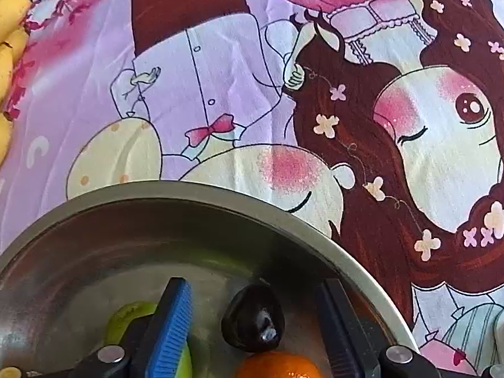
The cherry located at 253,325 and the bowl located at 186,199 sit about 2.3 inches from each other.
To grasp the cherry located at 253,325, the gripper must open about 1.0 inches.
